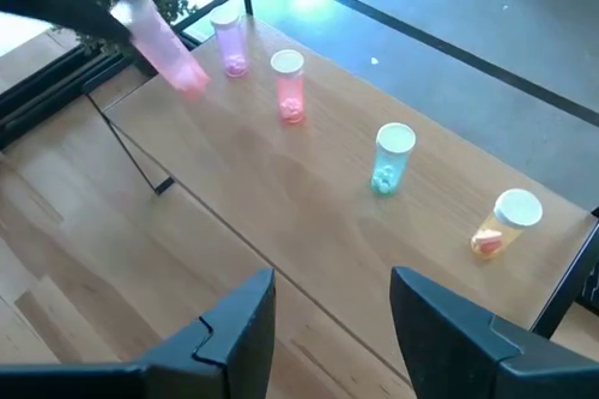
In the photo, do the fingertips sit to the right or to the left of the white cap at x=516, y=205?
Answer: Left.
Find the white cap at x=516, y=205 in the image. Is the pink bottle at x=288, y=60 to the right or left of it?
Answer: Left.
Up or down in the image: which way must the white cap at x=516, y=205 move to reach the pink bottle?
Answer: Up.
